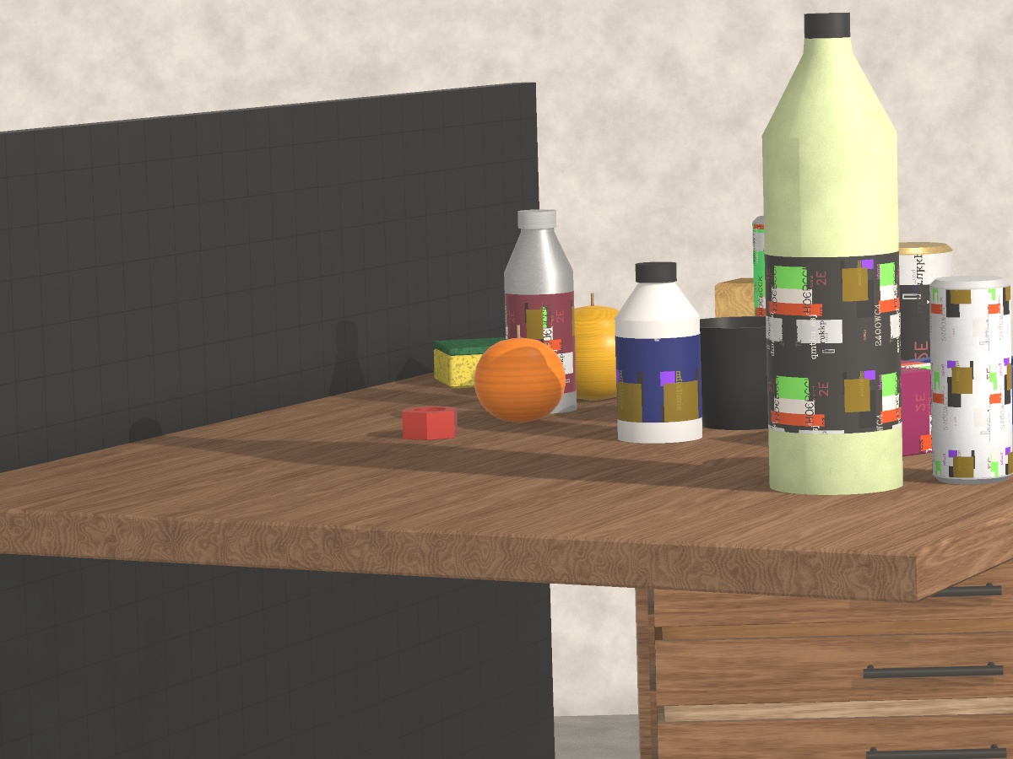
A straight line from point (x=474, y=335) to the bottle @ (x=543, y=294) would be 1.3 feet long.
The vector from the nut @ (x=430, y=422) to the can @ (x=971, y=379) has a length of 1.6 feet.
The distance from the camera to the can @ (x=971, y=379) is 8.2 feet.
